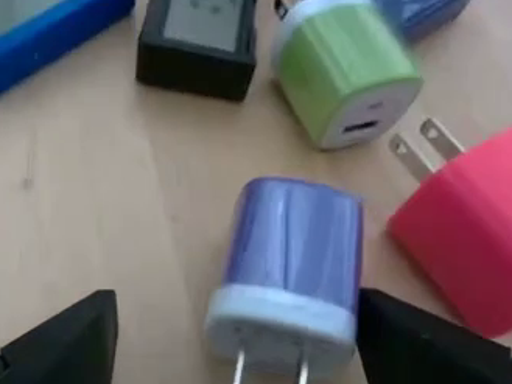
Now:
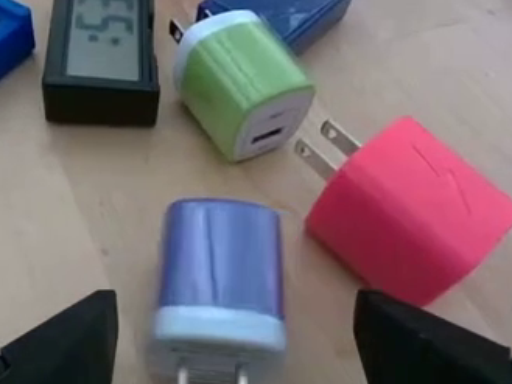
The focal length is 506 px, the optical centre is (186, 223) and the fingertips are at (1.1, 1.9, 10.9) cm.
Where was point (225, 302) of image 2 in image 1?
[295, 287]
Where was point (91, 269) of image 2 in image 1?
[158, 235]
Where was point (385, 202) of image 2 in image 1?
[484, 213]
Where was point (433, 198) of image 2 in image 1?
out of view
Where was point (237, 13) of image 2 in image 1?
out of view
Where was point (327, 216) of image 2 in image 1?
[414, 220]
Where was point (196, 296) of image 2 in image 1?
[266, 277]
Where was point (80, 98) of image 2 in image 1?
[173, 62]
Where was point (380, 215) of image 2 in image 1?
[476, 226]
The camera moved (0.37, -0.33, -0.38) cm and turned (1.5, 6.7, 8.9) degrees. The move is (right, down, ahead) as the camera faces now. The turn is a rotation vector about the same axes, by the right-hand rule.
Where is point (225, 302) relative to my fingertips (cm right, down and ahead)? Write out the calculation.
Same point in image 1: (295, 287)
Lens distortion: small
Without the rotation = (295, 287) rotated by (-1.5, -6.7, -8.9) degrees = (244, 286)
Disparity in x = 244 - 225 = 19 px
Pixels from centre = 244 - 186 = 58 px
Depth = (focal length × move right - pixels from centre × move ahead) / disparity = (506 × 0.37 - 58 × (-0.38)) / 19 = (187.22 - (-22.04)) / 19 = 209.26 / 19 = 11.0 cm
Right of the camera = (x - centre x) × depth / focal length = (225 - 186) × 11.0 / 506 = 0.8 cm
Down from the camera = (y - centre y) × depth / focal length = (302 - 223) × 11.0 / 506 = 1.7 cm
From the fingertips = (right, down, depth) - fingertips = (0.8, 1.7, 11.0) - (1.1, 1.9, 10.9) = (-0.3, -0.2, 0.1) cm
Between the fingers? yes
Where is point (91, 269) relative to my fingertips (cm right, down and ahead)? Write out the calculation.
Same point in image 1: (158, 235)
Lens distortion: small
Without the rotation = (158, 235) rotated by (-1.5, -6.7, -8.9) degrees = (101, 257)
Disparity in y = 257 - 269 = -12 px
Pixels from centre = 257 - 223 = 34 px
Depth = (focal length × move down - pixels from centre × move ahead) / disparity = (506 × (-0.33) - 34 × (-0.38)) / (-12) = (-166.98 - (-12.92)) / (-12) = -154.06 / (-12) = 12.8 cm
Right of the camera = (x - centre x) × depth / focal length = (91 - 186) × 12.8 / 506 = -2.4 cm
Down from the camera = (y - centre y) × depth / focal length = (269 - 223) × 12.8 / 506 = 1.2 cm
From the fingertips = (right, down, depth) - fingertips = (-2.4, 1.2, 12.8) - (1.1, 1.9, 10.9) = (-3.5, -0.7, 1.9) cm
Between the fingers? no
